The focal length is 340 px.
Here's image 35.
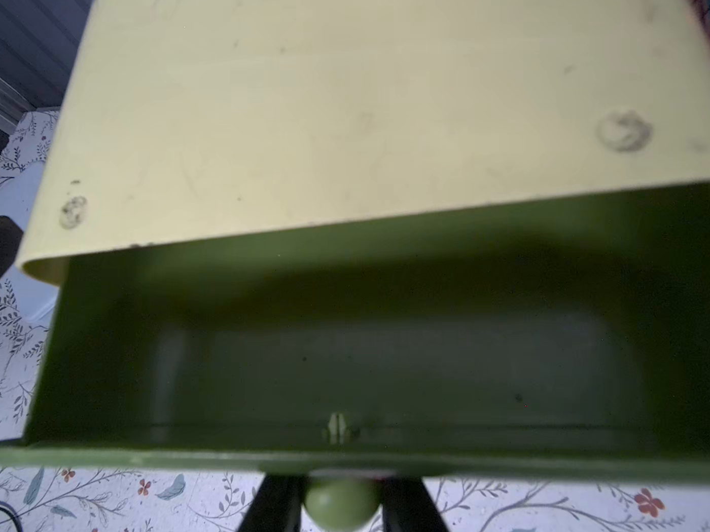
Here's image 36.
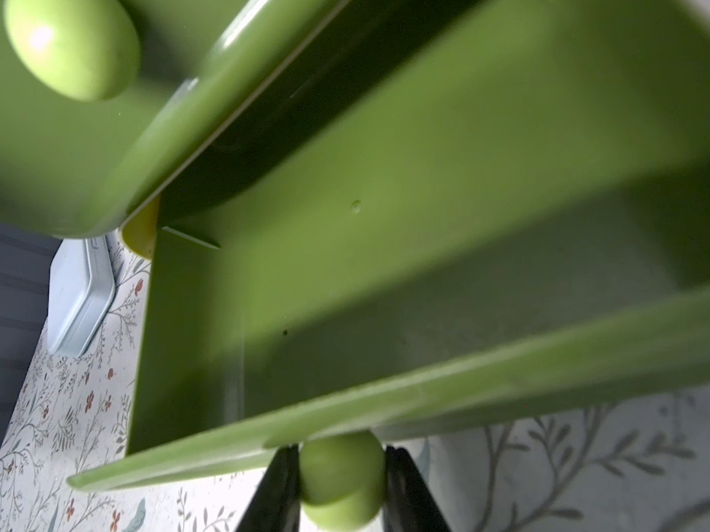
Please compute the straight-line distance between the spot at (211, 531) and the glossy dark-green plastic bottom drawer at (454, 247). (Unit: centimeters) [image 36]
roughly 16.9cm
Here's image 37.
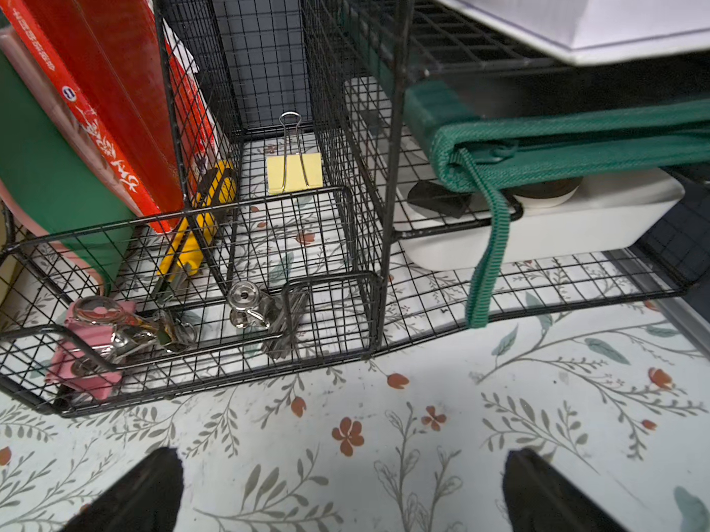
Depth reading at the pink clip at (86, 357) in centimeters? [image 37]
roughly 17.6cm
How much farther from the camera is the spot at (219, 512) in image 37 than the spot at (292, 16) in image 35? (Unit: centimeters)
5.0cm
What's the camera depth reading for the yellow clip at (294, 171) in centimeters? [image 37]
roughly 31.4cm
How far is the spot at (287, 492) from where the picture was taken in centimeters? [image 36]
roughly 7.4cm
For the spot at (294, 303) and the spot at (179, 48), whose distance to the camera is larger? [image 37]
the spot at (179, 48)
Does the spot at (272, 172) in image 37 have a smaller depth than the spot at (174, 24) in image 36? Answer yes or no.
no
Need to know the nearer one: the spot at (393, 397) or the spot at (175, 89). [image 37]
the spot at (393, 397)
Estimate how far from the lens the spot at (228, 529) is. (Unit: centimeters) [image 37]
roughly 15.2cm
